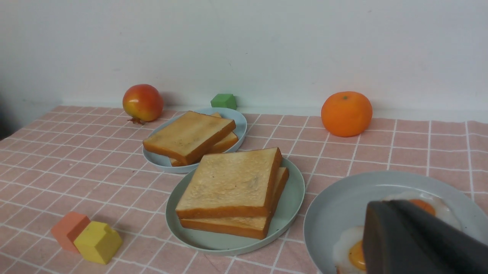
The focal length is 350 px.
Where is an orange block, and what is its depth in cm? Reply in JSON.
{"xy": [66, 229], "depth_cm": 44.2}
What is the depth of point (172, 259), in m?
0.409
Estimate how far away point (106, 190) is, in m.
0.555
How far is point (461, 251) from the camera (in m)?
0.084
